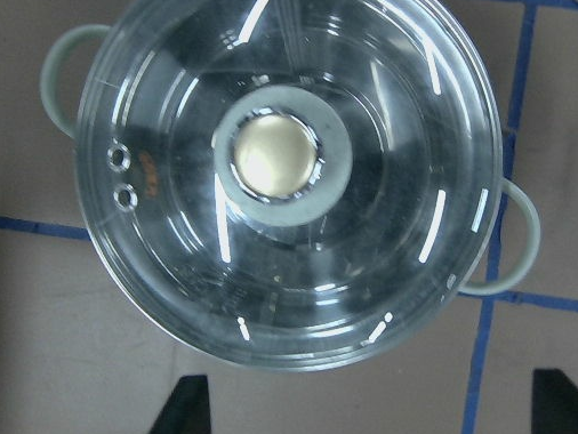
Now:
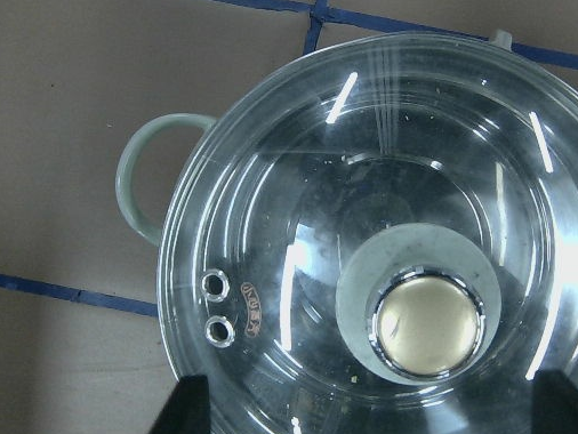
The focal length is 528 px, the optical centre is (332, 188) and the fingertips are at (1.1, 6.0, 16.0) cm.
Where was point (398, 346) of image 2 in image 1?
[251, 171]
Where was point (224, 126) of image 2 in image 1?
[121, 30]
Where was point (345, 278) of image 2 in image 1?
[221, 132]
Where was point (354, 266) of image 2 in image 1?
[225, 118]
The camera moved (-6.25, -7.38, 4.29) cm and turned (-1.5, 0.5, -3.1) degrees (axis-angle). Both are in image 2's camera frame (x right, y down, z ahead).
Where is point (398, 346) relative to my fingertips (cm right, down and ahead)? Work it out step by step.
Match in image 1: (251, 171)
Lens distortion: small
Without the rotation = (251, 171) rotated by (1.5, -0.5, 3.1) degrees = (248, 153)
Shift in y = 153 - 346 = -193 px
Pixels from centre = 153 - 188 = -35 px
Depth = (focal length * move down - pixels from centre * move ahead) / shift = (528 * (-7.38) - (-35) * 4.29) / (-193) = (-3896.64 - (-150.15)) / (-193) = -3746.49 / (-193) = 19.4 cm
Right of the camera = (x - centre x) * depth / focal length = (398 - 332) * 19.4 / 528 = 2.4 cm
Down from the camera = (y - centre y) * depth / focal length = (346 - 188) * 19.4 / 528 = 5.8 cm
From the fingertips = (right, down, depth) - fingertips = (2.4, 5.8, 19.4) - (1.1, 6.0, 16.0) = (1.3, -0.2, 3.4) cm
Between the fingers? no
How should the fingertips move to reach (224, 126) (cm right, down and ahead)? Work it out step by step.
Match in image 1: (121, 30)
Lens distortion: small
Without the rotation = (121, 30) rotated by (1.5, -0.5, 3.1) degrees = (123, 3)
Shift in y = 3 - 126 = -123 px
Pixels from centre = 3 - 188 = -185 px
Depth = (focal length * move down - pixels from centre * move ahead) / shift = (528 * (-7.38) - (-185) * 4.29) / (-123) = (-3896.64 - (-793.65)) / (-123) = -3102.99 / (-123) = 25.2 cm
Right of the camera = (x - centre x) * depth / focal length = (224 - 332) * 25.2 / 528 = -5.2 cm
Down from the camera = (y - centre y) * depth / focal length = (126 - 188) * 25.2 / 528 = -3.0 cm
From the fingertips = (right, down, depth) - fingertips = (-5.2, -3.0, 25.2) - (1.1, 6.0, 16.0) = (-6.3, -9.0, 9.2) cm
Between the fingers? no
